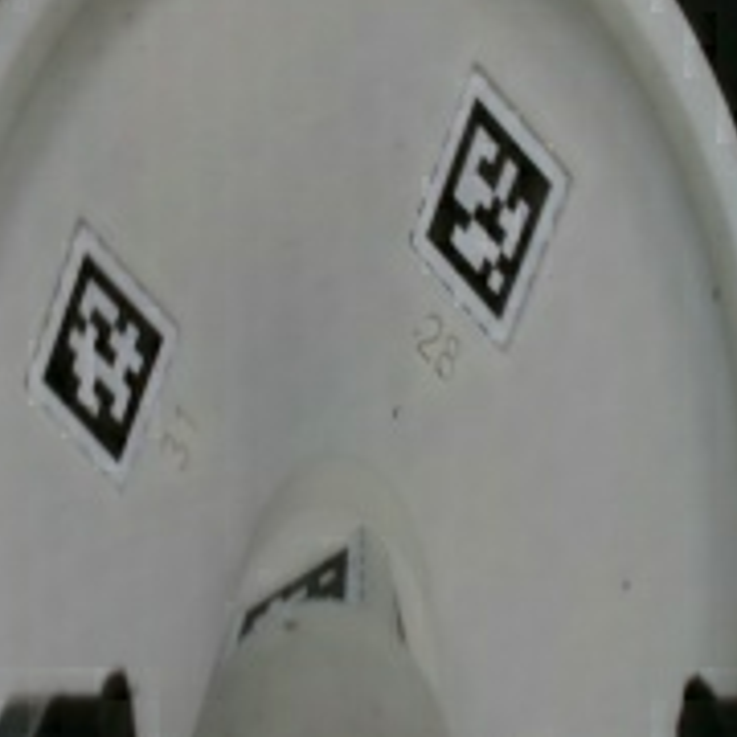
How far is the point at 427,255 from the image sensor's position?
156 millimetres

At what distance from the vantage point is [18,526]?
0.525 ft

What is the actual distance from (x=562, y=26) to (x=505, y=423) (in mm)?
54

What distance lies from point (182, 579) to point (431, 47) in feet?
0.311

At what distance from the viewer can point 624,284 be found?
156mm

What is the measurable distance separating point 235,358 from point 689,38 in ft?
0.366

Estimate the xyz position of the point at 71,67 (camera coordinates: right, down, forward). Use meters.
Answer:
(-0.069, -0.040, 0.152)

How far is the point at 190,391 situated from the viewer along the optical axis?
15.8 centimetres

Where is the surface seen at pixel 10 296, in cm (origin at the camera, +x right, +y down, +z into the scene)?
(-8.6, -1.0, 15.6)

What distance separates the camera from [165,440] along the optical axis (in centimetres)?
15.8

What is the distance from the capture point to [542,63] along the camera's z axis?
6.00 inches

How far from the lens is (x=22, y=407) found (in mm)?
158

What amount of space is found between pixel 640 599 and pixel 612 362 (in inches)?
1.35

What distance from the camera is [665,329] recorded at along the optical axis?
156 millimetres

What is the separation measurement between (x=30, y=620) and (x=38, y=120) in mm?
69

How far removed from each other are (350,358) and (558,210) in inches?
2.11

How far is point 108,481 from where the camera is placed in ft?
0.522

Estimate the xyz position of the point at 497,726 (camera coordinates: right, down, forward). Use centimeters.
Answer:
(3.3, 5.1, 16.3)
